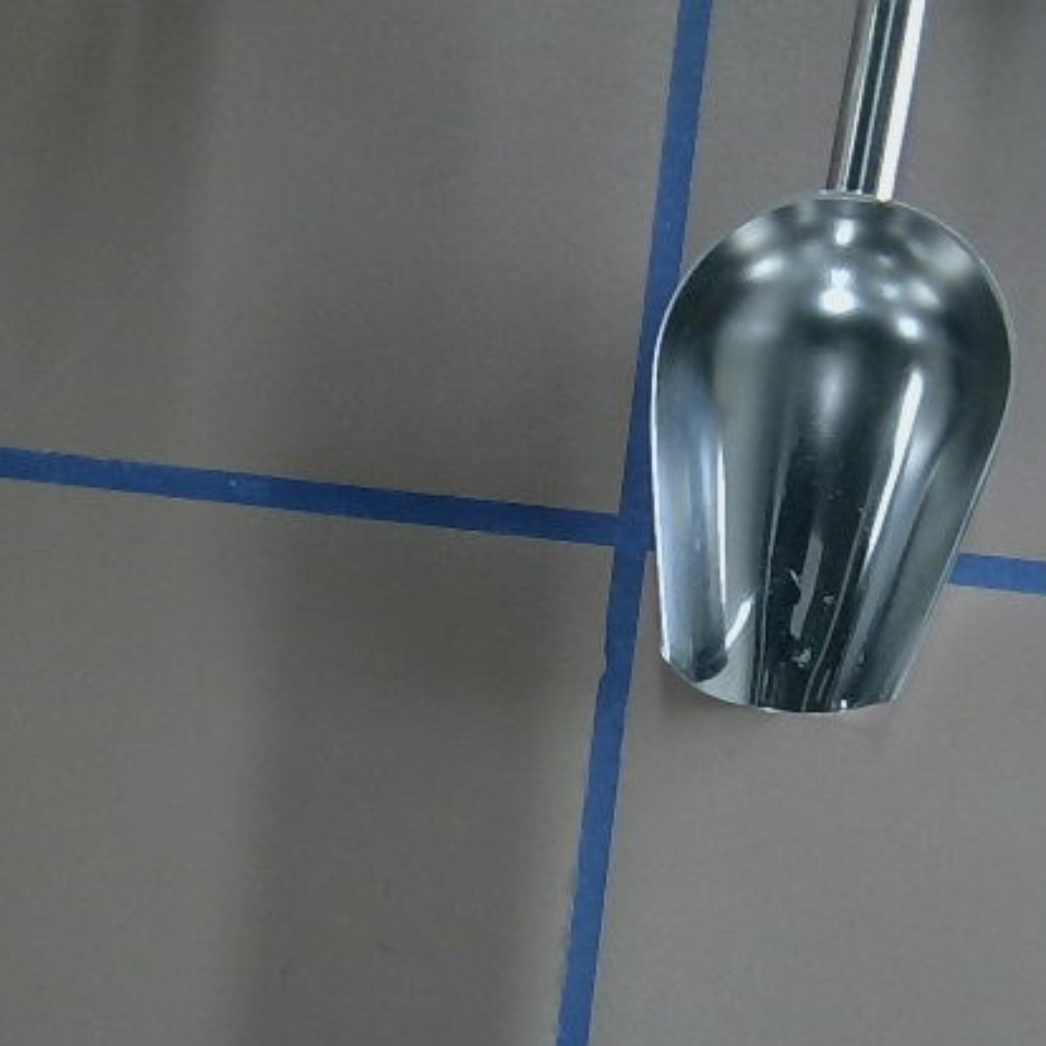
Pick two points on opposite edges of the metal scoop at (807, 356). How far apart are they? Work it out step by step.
Real size ~ 9.4 cm
Endpoints: (658, 356), (1009, 356)
Size in the image = 1009 - 658 = 351 px
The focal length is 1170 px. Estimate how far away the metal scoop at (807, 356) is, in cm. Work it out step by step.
Depth = focal length * real size / size in the image = 1170 * 9.4 / 351 = 31.3 cm
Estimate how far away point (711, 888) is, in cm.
36.2
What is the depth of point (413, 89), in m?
0.363
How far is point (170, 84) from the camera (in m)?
0.367
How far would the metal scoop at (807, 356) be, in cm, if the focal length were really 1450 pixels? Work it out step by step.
Depth = focal length * real size / size in the image = 1450 * 9.4 / 351 = 38.8 cm
